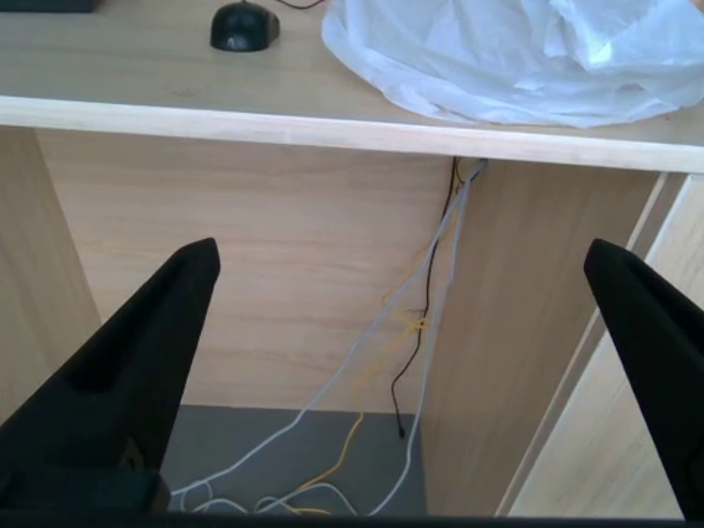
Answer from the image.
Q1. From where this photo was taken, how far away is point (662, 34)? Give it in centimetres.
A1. 22.9 cm

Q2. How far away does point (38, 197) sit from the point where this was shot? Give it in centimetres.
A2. 80.9 cm

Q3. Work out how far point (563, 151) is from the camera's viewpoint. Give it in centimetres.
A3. 27.9 cm

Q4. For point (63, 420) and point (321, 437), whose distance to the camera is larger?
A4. point (321, 437)

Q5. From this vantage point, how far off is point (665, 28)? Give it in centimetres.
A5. 23.3 cm

